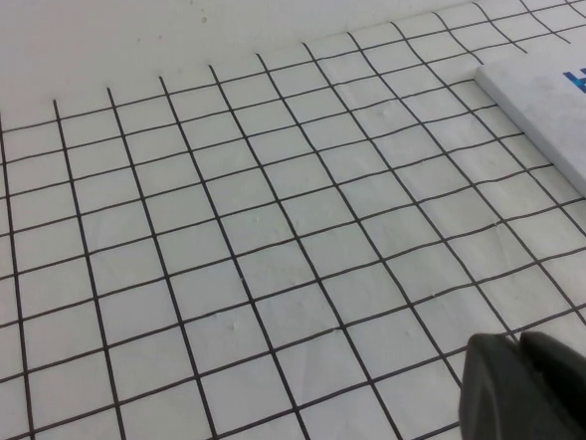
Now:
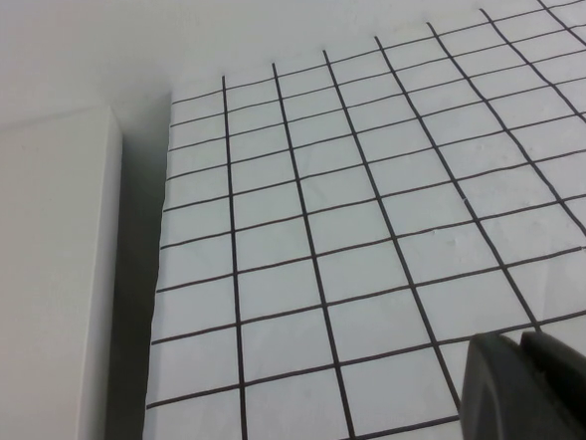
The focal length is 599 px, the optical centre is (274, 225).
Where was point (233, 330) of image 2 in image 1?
[26, 439]
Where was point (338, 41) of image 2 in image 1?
[123, 81]
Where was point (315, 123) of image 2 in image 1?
[103, 184]
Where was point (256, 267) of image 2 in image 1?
[45, 364]
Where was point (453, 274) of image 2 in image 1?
[231, 361]
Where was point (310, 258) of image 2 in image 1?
[102, 350]
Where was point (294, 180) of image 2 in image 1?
[83, 255]
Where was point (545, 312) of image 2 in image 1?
[303, 396]
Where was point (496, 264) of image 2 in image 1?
[267, 348]
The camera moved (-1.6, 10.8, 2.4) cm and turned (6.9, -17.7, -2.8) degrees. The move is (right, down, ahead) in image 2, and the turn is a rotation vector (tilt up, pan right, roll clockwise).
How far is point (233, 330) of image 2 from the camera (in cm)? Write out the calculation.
In image 1: (26, 439)
Lens distortion: small
Without the rotation = (26, 439) rotated by (-6.9, 17.7, 2.8) degrees = (206, 496)
Disparity in y = 496 − 330 = 166 px
Pixels from centre = 496 − 225 = 271 px
Depth = (focal length × move down − pixels from centre × move ahead) ÷ disparity = (599 × 10.8 − 271 × 2.4) ÷ 166 = (6469.2 − 650.4) ÷ 166 = 5818.8 ÷ 166 = 35.1 cm
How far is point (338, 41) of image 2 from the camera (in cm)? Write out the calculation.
In image 1: (123, 81)
Lens distortion: small
Without the rotation = (123, 81) rotated by (-6.9, 17.7, 2.8) degrees = (318, 156)
Disparity in y = 156 − 41 = 115 px
Pixels from centre = 156 − 225 = -69 px
Depth = (focal length × move down − pixels from centre × move ahead) ÷ disparity = (599 × 10.8 − (-69) × 2.4) ÷ 115 = (6469.2 − (-165.6)) ÷ 115 = 6634.8 ÷ 115 = 57.7 cm
